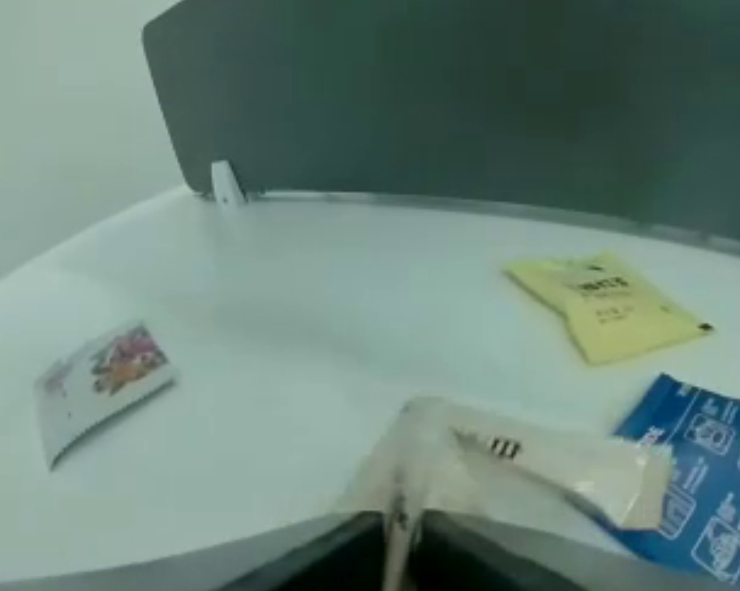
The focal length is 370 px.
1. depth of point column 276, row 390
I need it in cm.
~16.6 centimetres
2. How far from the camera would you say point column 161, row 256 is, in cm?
~34.8 centimetres
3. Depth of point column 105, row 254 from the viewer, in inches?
~16.0 inches
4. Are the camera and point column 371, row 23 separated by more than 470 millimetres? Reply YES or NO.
NO
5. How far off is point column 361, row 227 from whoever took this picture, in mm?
~324 millimetres
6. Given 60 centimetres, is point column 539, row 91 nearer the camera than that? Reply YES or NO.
YES
